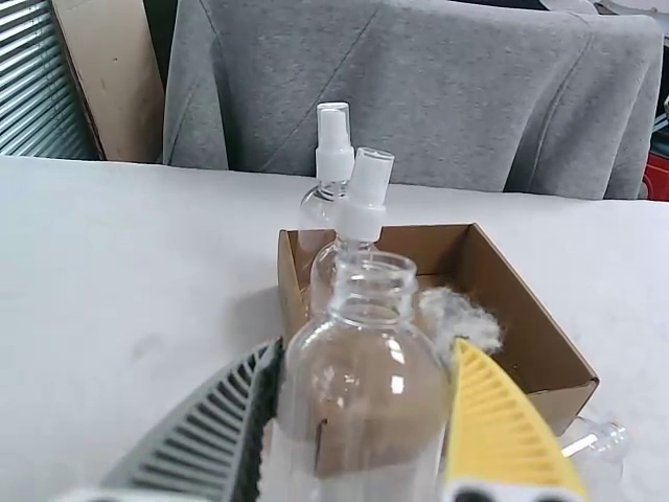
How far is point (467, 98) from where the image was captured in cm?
44.9

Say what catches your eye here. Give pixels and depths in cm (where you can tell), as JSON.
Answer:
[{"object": "grey covered chair", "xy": [419, 94], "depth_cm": 44.4}, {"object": "upright clear bottle", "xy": [361, 382]}]

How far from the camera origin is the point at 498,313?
1.083 ft

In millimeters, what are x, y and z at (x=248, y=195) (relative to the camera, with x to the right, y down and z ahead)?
(-87, -56, 465)

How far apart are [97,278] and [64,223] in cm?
8.3

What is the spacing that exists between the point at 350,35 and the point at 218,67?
14.1 centimetres

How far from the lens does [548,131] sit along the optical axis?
51.0 cm

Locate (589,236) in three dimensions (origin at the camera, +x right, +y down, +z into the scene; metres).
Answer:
(0.251, -0.015, 0.469)

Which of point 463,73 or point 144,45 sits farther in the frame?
point 144,45

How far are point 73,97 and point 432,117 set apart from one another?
3.188 feet

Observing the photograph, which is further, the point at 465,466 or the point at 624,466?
the point at 624,466

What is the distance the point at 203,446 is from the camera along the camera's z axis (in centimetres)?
8.5

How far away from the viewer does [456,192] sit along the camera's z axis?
1.665ft

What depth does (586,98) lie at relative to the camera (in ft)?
1.58

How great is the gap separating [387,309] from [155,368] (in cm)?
22.9

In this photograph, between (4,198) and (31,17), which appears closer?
(4,198)

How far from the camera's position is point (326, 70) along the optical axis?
1.456 feet

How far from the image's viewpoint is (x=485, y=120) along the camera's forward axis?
0.46 metres
